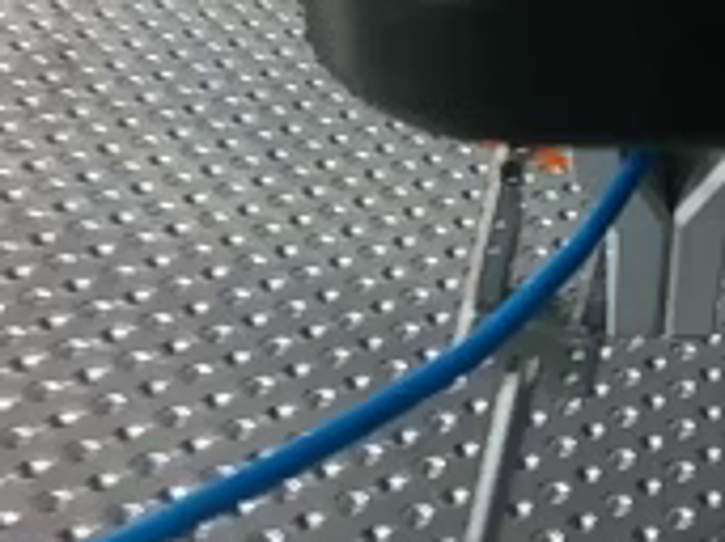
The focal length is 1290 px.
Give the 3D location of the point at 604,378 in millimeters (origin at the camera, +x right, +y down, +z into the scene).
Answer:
(83, 38, 441)

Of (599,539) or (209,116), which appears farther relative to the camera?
(209,116)

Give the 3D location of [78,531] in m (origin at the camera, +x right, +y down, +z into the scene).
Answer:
(-0.077, 0.072, 0.377)

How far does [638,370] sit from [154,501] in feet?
0.55

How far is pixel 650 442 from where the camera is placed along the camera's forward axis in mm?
422

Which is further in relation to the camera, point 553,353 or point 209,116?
point 209,116

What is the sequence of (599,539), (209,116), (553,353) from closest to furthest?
(553,353), (599,539), (209,116)

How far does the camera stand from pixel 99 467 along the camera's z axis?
39.4cm

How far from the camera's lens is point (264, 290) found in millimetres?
469

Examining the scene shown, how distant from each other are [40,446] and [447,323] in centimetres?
13.9

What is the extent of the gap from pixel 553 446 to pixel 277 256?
0.13m

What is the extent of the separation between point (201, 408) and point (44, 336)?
0.06m

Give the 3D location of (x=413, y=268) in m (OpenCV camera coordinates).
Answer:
(0.019, -0.001, 0.480)

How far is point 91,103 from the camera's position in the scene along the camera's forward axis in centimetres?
54.6

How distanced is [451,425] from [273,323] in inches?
2.87

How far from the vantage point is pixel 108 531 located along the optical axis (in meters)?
0.38

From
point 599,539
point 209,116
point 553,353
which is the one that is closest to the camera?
point 553,353

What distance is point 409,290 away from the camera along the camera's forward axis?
1.547 ft

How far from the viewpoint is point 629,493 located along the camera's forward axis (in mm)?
401

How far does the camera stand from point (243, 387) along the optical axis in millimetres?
427

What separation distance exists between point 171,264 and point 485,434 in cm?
13.1

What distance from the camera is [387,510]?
389 mm
